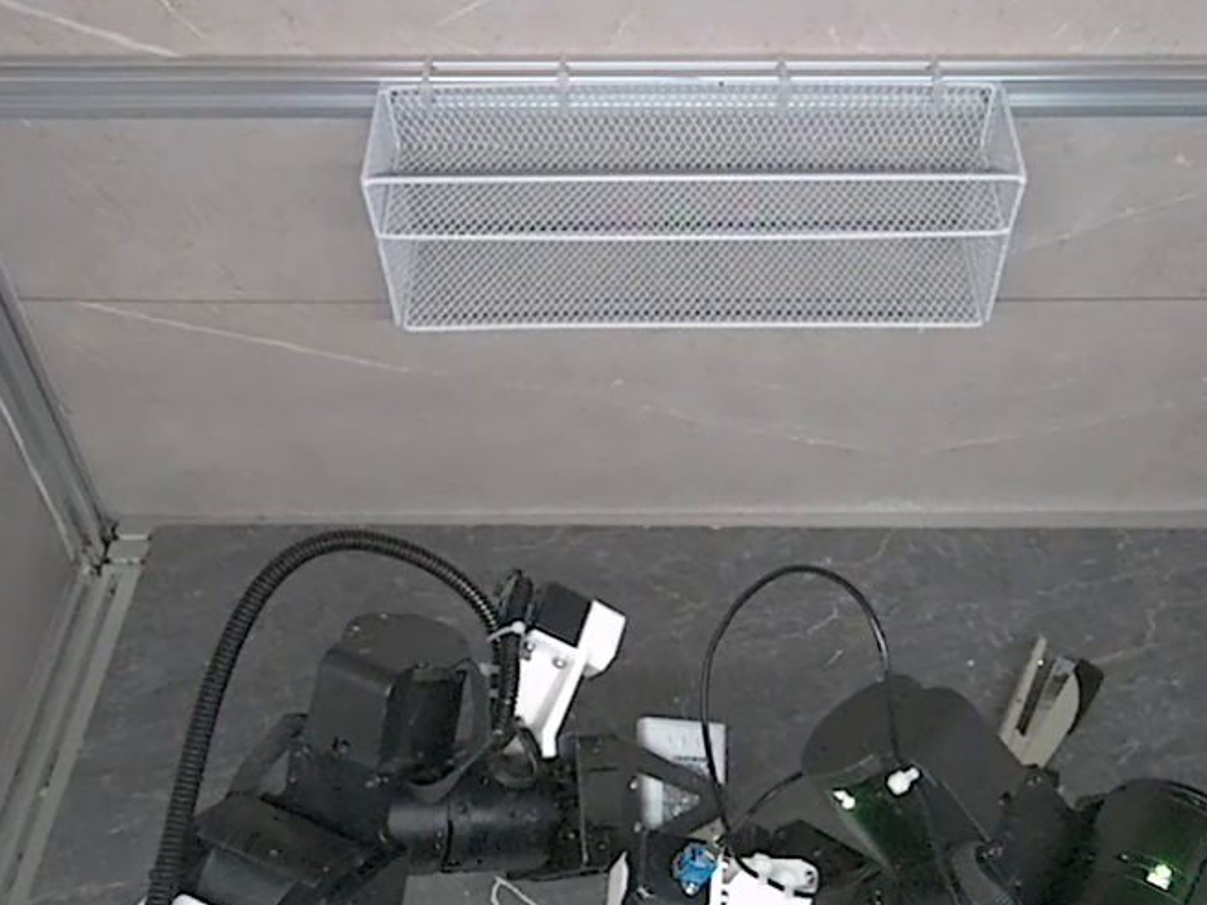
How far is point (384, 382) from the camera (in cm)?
114.5
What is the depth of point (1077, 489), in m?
1.249
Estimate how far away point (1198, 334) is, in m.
1.105
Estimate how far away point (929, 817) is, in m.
0.506
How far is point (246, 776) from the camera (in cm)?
59.3
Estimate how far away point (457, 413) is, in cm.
117.4
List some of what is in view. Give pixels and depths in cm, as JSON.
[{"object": "small white bent wire", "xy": [494, 896], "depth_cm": 98.8}]
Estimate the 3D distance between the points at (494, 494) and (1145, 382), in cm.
58.6
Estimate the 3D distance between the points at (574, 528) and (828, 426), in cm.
24.7
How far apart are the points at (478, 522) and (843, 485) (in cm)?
33.7
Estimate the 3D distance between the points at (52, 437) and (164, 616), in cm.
18.1
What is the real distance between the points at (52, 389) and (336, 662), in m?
0.745
